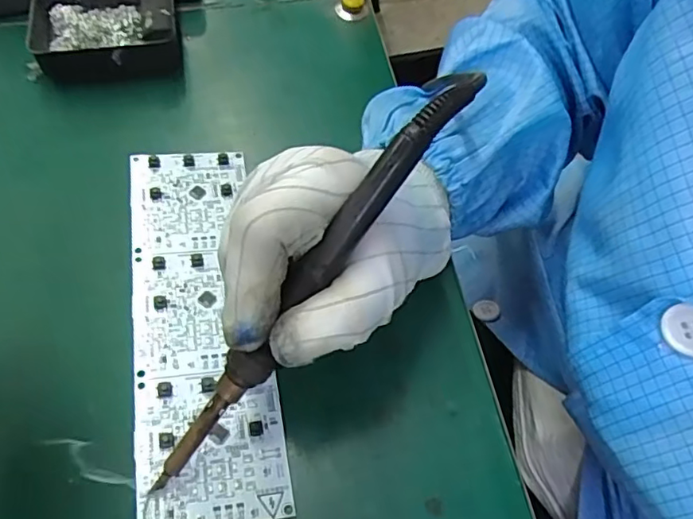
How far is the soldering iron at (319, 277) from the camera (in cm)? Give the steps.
Edges: (461, 74), (151, 494)
Real size parallel to the image plane ~ 20.4 cm
Size in the image = sqrt((461 - 151)**2 + (494 - 74)**2) = 522 px
Focal length ~ 560 px
Depth = focal length * real size / size in the image = 560 * 20.4 / 522 = 21.9 cm
